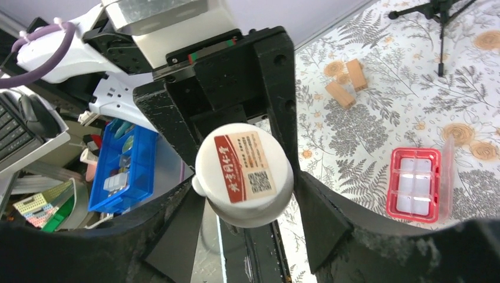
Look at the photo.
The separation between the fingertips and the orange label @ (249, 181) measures 4 cm.
